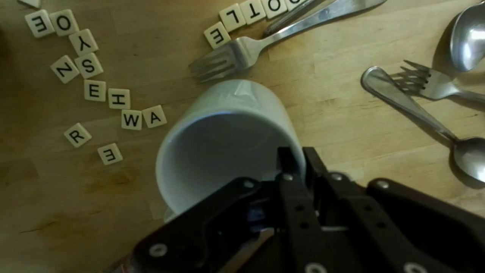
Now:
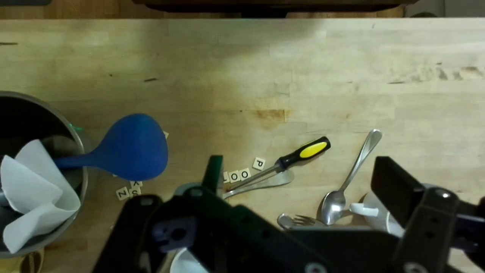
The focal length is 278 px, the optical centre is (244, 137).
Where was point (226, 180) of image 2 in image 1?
[258, 15]
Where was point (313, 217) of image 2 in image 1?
[428, 64]
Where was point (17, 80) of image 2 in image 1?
out of view
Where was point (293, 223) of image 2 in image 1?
[391, 84]
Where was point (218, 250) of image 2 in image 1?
on the gripper
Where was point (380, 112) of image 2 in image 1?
out of view
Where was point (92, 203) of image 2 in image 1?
[15, 95]
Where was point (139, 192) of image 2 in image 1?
[97, 63]
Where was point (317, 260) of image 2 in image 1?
on the gripper
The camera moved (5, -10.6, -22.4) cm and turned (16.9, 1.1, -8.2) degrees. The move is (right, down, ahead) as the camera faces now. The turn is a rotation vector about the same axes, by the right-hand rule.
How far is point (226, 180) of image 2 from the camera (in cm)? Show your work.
Same point in image 1: (258, 15)
Lens distortion: small
Corrected for the turn = (258, 15) rotated by (-16.9, -1.1, 8.2) degrees = (262, 106)
Shift in y = 106 - 180 = -74 px
Pixels from centre = 106 - 137 = -31 px
Depth = (focal length * move down - pixels from centre * move ahead) / shift = (278 * (-10.6) - (-31) * (-22.4)) / (-74) = (-2946.8 - 694.4) / (-74) = -3641.2 / (-74) = 49.2 cm
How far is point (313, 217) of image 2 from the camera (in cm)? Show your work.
Same point in image 1: (428, 64)
Lens distortion: small
Corrected for the turn = (428, 64) rotated by (-16.9, -1.1, 8.2) degrees = (420, 173)
Shift in x = 420 - 313 = 107 px
Pixels from centre = 420 - 244 = 176 px
Depth = (focal length * move right - pixels from centre * move ahead) / shift = (278 * 5 - 176 * (-22.4)) / 107 = (1390 - (-3942.4)) / 107 = 5332.4 / 107 = 49.8 cm
